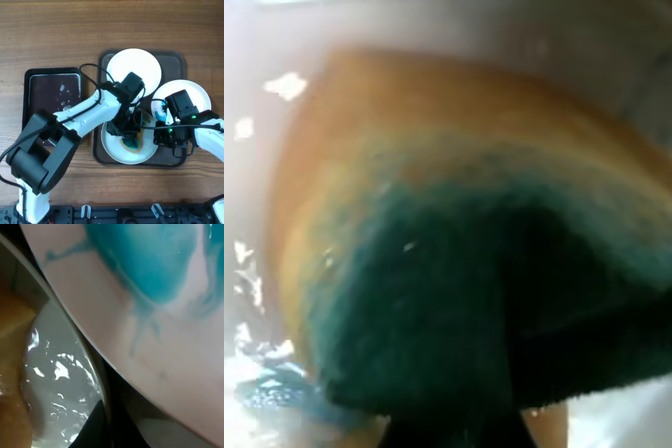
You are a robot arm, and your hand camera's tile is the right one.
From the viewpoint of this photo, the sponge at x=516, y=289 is 8.0 cm away.
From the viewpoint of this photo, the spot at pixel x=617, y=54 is 8.5 cm away.
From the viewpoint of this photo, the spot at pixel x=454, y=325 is 7.5 cm away.
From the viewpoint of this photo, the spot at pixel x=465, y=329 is 7.5 cm away.
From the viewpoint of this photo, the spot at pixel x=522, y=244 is 7.8 cm away.
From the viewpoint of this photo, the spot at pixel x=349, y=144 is 6.8 cm away.
